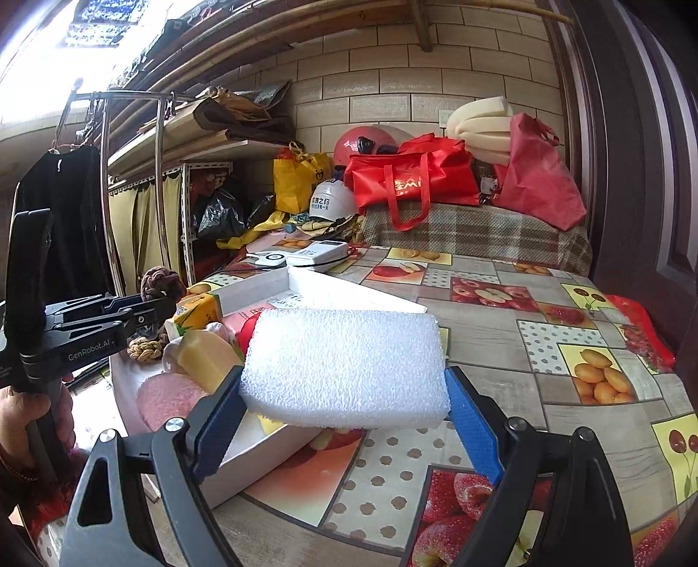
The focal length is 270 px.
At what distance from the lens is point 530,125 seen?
52.9 cm

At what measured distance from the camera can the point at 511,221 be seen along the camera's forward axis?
2.058 ft

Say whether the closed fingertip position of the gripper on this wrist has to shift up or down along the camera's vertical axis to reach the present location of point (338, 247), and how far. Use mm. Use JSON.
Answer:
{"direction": "up", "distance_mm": 138}

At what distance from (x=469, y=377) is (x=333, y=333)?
18.9cm

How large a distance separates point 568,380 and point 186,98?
1293 millimetres

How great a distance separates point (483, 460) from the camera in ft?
0.213

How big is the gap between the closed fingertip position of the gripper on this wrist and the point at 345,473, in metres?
0.088

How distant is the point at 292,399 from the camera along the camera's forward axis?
0.325ft

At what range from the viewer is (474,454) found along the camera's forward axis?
0.234ft

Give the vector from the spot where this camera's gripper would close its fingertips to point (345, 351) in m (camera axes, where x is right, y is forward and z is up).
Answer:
(-0.001, -0.016, 0.012)

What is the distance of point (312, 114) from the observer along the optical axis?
41.38 inches

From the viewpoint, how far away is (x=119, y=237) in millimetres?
1206

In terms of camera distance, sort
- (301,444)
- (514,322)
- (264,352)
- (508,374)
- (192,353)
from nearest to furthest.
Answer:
1. (264,352)
2. (301,444)
3. (192,353)
4. (508,374)
5. (514,322)

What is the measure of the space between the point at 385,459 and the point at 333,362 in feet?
0.360

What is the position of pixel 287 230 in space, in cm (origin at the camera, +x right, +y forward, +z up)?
(-20.8, 92.2, 23.1)

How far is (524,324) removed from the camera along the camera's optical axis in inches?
12.74

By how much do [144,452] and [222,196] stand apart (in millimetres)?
1160

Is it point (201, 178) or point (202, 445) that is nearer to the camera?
point (202, 445)

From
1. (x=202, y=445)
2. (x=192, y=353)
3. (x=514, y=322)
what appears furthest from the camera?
(x=514, y=322)

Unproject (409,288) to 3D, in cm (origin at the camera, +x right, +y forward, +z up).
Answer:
(10.9, 45.3, 1.2)

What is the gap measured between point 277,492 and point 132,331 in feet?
0.488

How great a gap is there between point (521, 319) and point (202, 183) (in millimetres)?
1256

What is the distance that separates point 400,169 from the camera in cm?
73.0

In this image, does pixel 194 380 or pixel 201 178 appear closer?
pixel 194 380

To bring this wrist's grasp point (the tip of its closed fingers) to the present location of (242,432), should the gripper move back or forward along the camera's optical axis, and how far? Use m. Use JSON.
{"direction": "forward", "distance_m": 0.050}

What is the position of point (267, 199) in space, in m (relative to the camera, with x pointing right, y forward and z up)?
(-0.317, 1.000, 0.387)

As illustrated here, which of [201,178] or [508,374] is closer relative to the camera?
[508,374]
